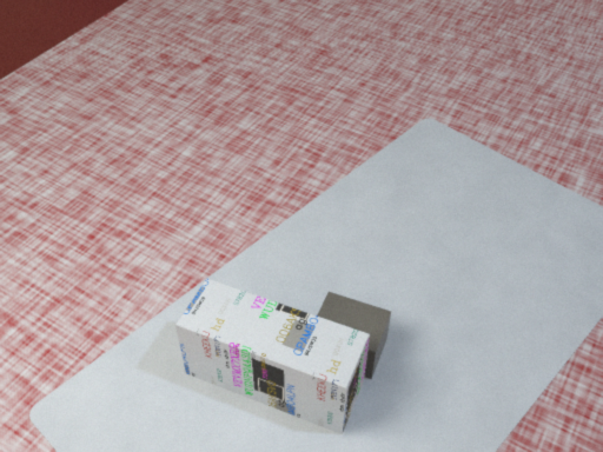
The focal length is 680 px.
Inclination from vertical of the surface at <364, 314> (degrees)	90
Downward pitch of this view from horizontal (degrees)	46
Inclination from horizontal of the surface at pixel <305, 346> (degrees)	0
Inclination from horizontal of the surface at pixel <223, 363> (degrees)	90
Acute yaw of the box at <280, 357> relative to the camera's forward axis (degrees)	67
